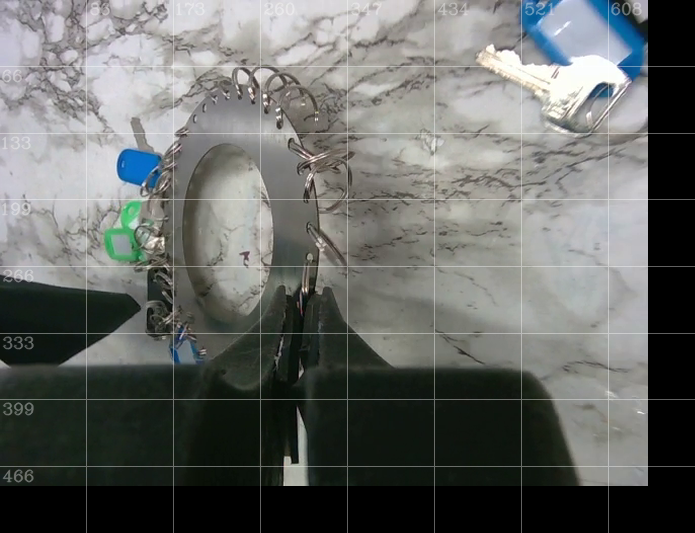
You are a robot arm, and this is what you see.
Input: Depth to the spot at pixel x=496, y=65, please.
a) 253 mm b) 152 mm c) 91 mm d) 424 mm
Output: b) 152 mm
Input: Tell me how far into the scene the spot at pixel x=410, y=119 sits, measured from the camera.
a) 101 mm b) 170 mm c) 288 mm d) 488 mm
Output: b) 170 mm
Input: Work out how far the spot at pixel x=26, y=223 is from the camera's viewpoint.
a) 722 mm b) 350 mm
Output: b) 350 mm
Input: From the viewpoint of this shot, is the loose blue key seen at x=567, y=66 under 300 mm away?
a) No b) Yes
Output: b) Yes
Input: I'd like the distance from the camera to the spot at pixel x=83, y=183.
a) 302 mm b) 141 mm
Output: a) 302 mm
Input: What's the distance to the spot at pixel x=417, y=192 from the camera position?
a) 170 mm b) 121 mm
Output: a) 170 mm
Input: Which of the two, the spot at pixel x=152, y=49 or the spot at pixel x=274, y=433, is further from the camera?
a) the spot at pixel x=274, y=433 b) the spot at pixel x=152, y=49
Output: b) the spot at pixel x=152, y=49
